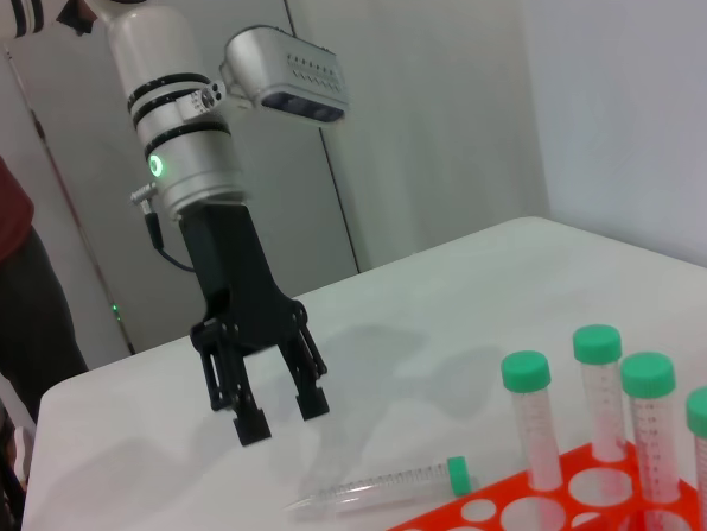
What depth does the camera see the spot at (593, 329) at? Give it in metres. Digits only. 0.313
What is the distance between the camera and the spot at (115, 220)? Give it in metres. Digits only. 2.097
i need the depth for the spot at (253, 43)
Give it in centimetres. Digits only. 39.2
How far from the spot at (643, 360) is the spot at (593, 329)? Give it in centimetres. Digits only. 3.4
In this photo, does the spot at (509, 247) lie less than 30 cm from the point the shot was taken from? no
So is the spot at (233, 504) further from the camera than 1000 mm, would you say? no
